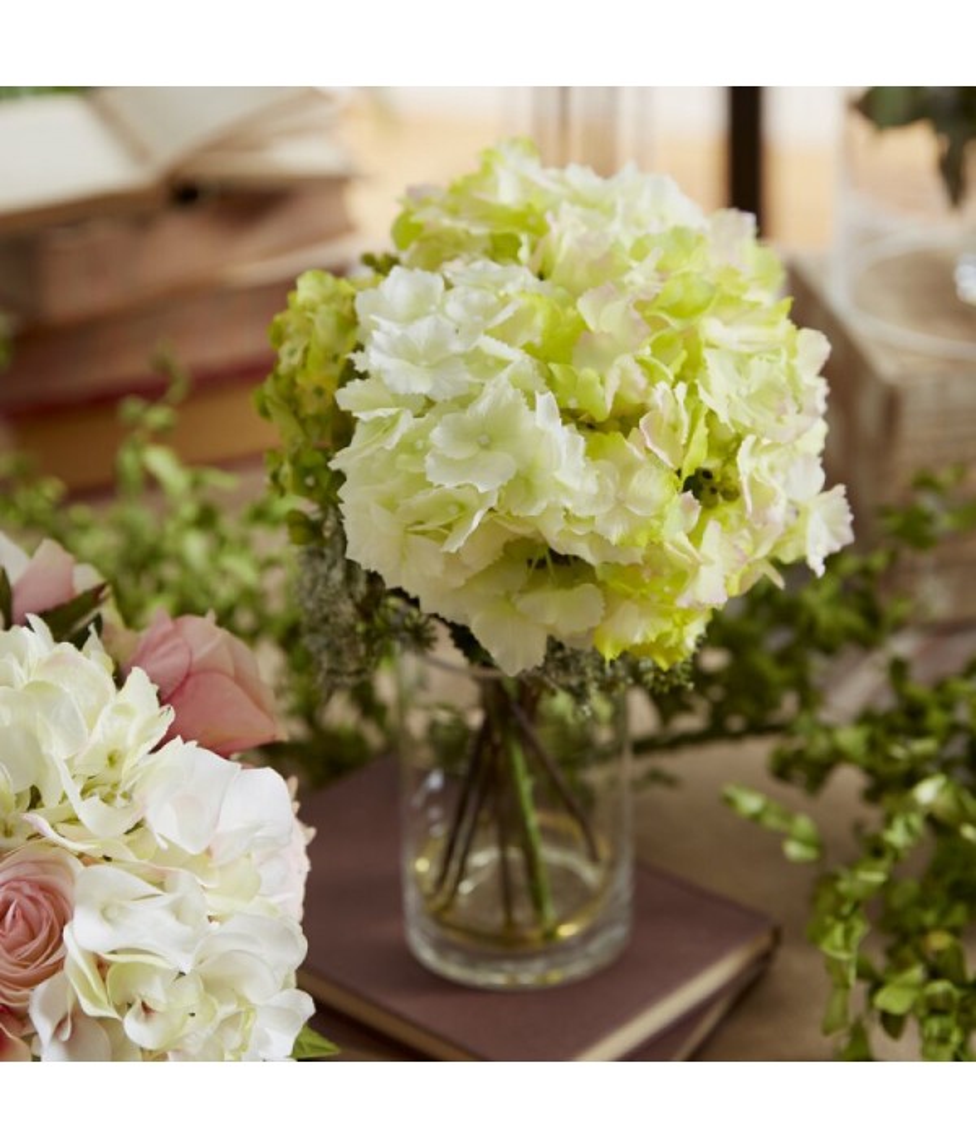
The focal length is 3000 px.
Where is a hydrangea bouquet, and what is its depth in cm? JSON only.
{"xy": [547, 460], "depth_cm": 87.2}
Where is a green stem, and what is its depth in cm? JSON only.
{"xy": [529, 831], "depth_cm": 102.7}
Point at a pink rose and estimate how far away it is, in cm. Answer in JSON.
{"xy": [207, 683], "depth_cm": 90.7}
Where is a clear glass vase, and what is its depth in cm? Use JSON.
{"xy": [513, 826], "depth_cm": 103.1}
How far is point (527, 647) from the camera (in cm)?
90.4
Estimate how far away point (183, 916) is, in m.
0.831
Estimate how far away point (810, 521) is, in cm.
94.0
